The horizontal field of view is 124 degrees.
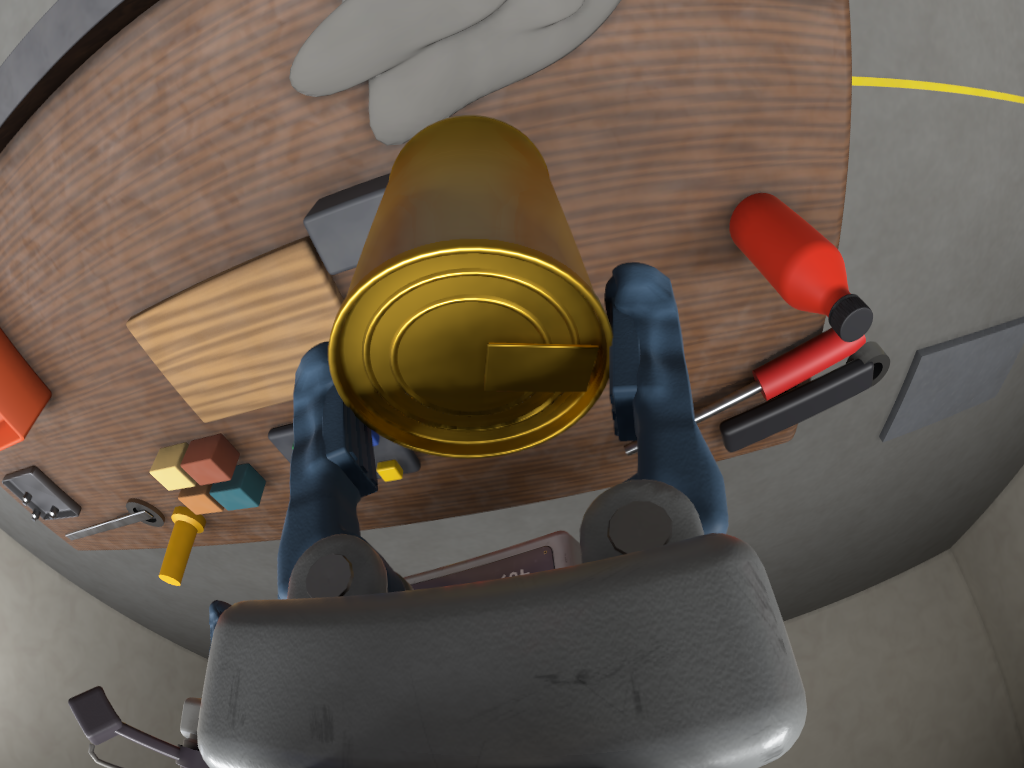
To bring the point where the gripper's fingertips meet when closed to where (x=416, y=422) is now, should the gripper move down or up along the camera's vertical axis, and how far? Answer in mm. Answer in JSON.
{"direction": "down", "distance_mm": 22}

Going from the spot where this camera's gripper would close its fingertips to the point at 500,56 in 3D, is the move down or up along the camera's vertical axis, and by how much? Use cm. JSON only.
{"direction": "up", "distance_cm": 23.7}

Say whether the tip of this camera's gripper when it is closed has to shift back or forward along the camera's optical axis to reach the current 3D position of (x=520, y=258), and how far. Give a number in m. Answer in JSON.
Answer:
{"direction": "back", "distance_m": 0.041}

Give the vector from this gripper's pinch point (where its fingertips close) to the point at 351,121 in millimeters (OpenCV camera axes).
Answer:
(-126, -207, 218)

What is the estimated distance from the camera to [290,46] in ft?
0.940

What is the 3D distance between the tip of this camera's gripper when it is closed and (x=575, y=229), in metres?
0.340

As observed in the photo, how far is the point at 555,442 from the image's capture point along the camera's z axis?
63.8 cm

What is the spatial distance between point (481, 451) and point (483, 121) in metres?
0.110

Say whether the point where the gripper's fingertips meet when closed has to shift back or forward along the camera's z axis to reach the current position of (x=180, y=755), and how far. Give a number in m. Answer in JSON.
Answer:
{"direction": "forward", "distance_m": 0.028}

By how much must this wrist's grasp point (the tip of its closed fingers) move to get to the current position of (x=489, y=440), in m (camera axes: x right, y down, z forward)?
(0.003, 0.027, 0.001)

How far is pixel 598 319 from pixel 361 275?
1.91 inches

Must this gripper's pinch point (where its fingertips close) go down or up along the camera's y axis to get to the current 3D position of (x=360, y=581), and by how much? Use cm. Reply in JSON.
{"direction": "down", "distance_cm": 4.4}

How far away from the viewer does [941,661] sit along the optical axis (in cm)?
369.8

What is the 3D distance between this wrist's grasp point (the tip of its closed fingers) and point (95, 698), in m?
0.263

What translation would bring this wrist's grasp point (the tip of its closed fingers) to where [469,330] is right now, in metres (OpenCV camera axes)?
(0.000, 0.002, -0.025)

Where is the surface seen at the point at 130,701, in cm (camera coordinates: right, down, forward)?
(-475.2, 395.5, 358.6)

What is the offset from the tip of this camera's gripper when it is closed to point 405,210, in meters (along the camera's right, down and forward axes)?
(-0.015, -0.026, -0.024)

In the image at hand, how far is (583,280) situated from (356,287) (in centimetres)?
4.3

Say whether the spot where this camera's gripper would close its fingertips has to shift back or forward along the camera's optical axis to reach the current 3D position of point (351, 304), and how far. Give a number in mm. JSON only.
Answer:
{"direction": "back", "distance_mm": 37}

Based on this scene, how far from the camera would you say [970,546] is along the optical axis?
13.792 ft
